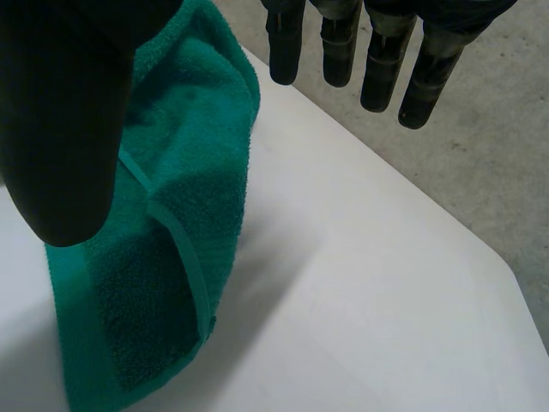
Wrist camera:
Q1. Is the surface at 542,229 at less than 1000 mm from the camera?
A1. Yes

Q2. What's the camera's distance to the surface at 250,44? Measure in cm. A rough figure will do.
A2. 74 cm

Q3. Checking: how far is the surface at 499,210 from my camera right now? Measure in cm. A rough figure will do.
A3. 65 cm

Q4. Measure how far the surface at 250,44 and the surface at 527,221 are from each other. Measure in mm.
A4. 662 mm

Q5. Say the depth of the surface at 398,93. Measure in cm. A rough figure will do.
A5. 65 cm

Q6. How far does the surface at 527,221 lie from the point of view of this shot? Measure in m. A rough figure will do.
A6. 0.63 m

